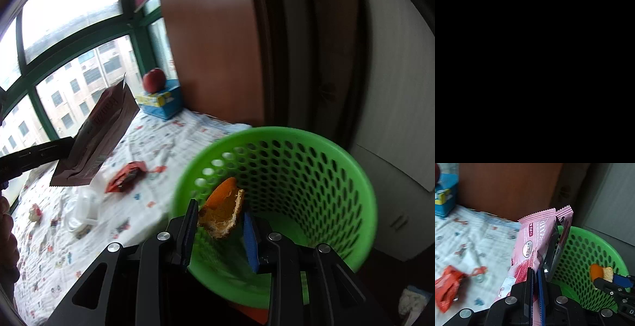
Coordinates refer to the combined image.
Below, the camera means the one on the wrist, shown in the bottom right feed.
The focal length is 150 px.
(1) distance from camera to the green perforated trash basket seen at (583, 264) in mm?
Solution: 466 mm
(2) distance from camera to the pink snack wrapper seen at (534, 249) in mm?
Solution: 137 mm
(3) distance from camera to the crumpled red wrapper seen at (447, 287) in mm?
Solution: 226 mm
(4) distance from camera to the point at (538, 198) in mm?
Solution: 386 mm
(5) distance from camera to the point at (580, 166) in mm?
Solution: 569 mm
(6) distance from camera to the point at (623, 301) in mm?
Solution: 150 mm
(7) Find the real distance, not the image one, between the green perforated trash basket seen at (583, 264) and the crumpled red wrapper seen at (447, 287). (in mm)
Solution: 405 mm
